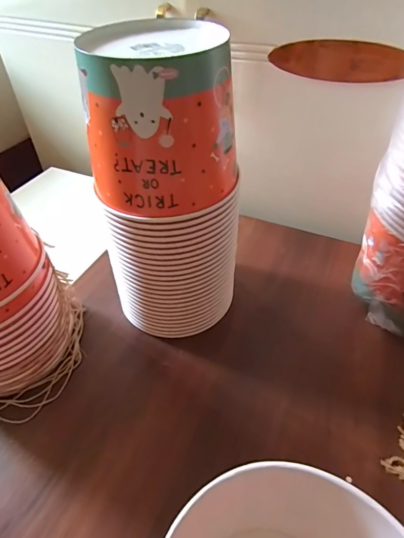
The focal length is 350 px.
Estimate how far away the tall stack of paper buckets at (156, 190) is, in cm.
38.6
